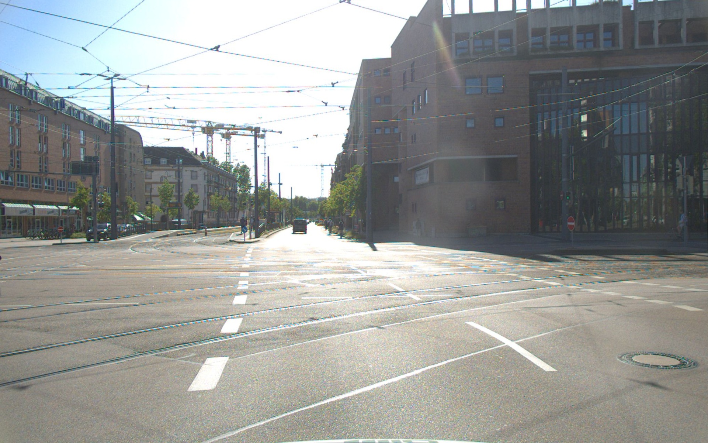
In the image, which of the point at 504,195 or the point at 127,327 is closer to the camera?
the point at 127,327

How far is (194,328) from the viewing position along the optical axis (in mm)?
9143

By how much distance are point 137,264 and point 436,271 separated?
12.1 metres

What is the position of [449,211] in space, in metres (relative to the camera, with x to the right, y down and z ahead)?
(7.68, -0.51, 50.96)

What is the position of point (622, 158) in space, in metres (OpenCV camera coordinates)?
(20.40, -4.41, 46.30)

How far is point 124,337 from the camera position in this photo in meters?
8.63

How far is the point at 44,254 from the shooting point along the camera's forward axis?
104 ft

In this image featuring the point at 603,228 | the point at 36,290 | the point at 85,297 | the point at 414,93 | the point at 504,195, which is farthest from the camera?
the point at 414,93

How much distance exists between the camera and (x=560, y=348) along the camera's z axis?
6.92m

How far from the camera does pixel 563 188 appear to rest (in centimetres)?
4187

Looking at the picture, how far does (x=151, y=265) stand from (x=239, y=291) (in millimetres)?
9806

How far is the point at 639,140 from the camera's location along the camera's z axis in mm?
45935

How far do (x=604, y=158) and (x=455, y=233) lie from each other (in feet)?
42.8

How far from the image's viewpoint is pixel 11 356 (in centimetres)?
747

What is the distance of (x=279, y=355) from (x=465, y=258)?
55.5ft

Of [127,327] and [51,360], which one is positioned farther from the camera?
[127,327]

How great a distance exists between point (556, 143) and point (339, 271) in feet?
117

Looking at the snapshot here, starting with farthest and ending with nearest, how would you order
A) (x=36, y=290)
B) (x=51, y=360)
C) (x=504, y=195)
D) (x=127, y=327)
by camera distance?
(x=504, y=195)
(x=36, y=290)
(x=127, y=327)
(x=51, y=360)

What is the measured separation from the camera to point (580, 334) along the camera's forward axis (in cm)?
766

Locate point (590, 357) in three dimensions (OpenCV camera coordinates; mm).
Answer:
(2523, 1451, 6502)

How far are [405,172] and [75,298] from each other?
179ft

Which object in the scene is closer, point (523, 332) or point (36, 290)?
point (523, 332)

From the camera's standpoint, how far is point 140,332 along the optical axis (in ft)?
29.7
